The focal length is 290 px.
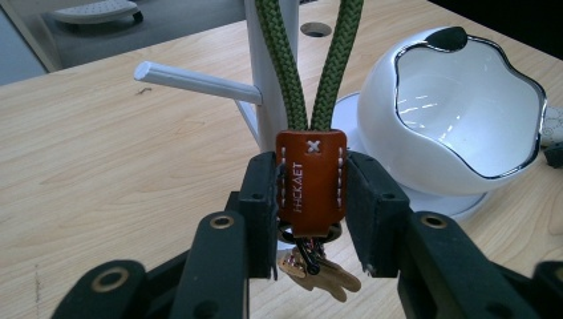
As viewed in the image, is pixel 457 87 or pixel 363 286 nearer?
pixel 363 286

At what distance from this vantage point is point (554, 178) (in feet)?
0.910

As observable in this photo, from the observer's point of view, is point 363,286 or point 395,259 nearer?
point 395,259

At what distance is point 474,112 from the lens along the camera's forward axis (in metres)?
0.255

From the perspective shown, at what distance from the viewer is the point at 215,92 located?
0.371ft

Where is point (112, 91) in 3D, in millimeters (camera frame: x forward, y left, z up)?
(339, 199, 81)

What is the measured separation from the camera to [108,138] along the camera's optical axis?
29.0 centimetres

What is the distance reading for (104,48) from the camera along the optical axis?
1.368 m

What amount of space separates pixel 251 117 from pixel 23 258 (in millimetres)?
205

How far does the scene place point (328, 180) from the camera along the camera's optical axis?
0.092 metres

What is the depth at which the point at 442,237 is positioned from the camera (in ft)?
0.211

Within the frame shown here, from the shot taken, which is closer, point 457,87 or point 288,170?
point 288,170

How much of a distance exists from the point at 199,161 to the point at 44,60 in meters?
1.284

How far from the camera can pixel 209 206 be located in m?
0.245

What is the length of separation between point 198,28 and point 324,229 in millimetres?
1646

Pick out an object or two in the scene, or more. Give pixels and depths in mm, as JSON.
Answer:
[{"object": "peg", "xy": [199, 81], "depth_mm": 106}]

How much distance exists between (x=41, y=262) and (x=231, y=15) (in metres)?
1.667

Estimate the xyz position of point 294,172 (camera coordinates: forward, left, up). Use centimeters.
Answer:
(9.1, -0.4, -0.4)
